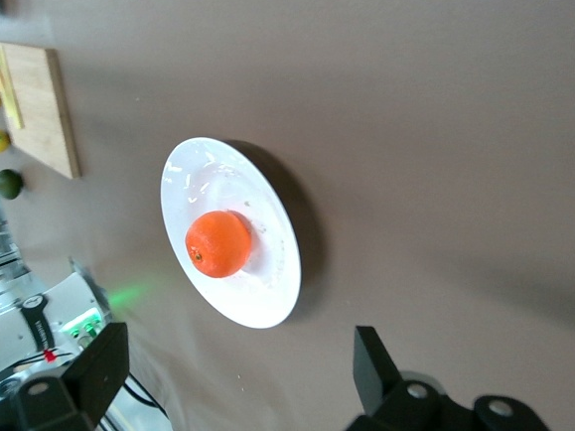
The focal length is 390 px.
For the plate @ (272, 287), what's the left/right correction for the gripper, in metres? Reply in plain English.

In the left-right direction, the plate is displaced from the claw by 0.016 m to the right.

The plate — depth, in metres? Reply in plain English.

The plate sits 0.417 m from the camera.

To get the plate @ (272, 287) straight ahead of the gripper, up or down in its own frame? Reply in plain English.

In the tool frame, the vertical direction toward the plate @ (272, 287) is down.

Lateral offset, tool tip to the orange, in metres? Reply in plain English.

The left/right gap between the gripper fingers and the orange measures 0.041 m to the left.

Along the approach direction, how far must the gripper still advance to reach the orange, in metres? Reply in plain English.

For the fingertips to be even with the orange, the arm must advance 0.238 m.

